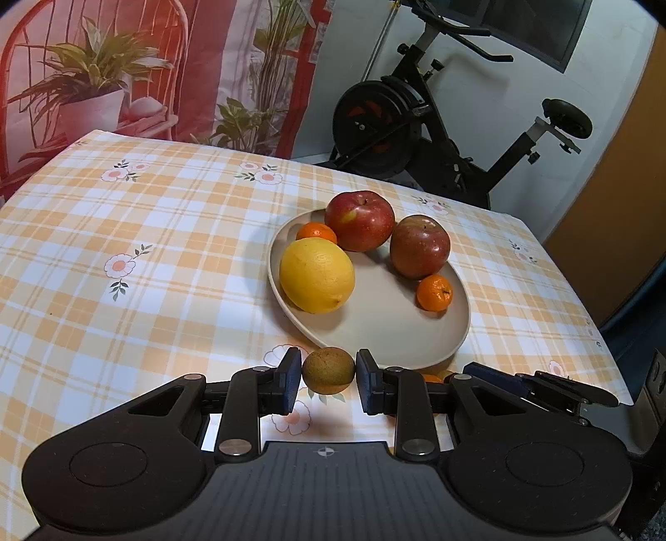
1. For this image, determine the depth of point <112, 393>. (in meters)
0.164
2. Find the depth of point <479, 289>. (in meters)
0.349
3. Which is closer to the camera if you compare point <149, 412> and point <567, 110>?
point <149, 412>
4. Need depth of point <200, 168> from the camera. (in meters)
0.373
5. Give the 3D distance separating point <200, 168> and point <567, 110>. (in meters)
1.035
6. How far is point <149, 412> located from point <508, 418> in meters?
0.099
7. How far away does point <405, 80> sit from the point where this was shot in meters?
1.081
